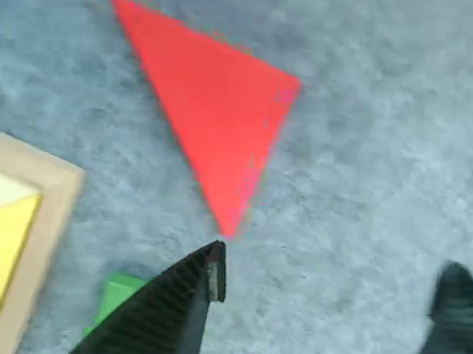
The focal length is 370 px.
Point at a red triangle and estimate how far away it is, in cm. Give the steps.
Location: (211, 99)
Edge pixels: (167, 118), (273, 67)
Span in pixels = sqrt((273 - 167)^2 + (118 - 67)^2) = 118 px
Real span: about 4.5 cm
Depth = focal length * real span / span in pixels = 370 * 4.5 / 118 = 14.1 cm
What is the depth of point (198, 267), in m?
0.108
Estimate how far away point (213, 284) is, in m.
0.111
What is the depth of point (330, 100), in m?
0.146
